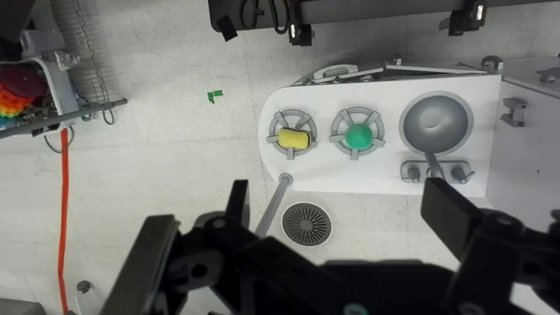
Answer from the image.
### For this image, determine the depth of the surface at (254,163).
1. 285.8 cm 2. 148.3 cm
2

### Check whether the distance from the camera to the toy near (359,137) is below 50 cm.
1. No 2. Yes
1

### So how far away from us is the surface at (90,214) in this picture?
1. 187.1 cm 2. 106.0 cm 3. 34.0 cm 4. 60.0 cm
1

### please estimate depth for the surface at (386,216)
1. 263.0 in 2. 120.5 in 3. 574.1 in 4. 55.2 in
4

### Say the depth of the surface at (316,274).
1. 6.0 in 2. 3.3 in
2

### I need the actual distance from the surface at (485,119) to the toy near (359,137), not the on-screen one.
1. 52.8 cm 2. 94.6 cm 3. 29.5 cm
3

